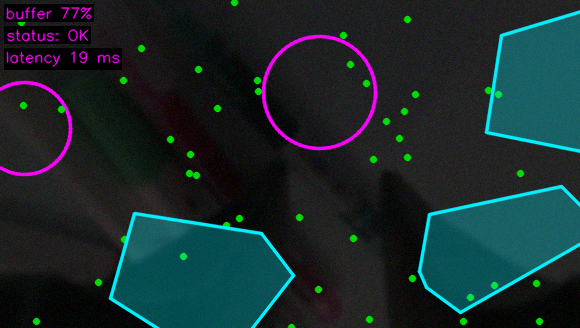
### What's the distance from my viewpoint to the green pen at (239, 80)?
13.1cm

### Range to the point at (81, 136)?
12.7cm

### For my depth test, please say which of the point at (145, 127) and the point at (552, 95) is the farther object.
the point at (552, 95)

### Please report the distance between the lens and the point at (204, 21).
12.5cm

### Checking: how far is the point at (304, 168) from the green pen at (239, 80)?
3.4cm

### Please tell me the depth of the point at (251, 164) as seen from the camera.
14.8cm

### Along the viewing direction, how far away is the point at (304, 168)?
15.1cm

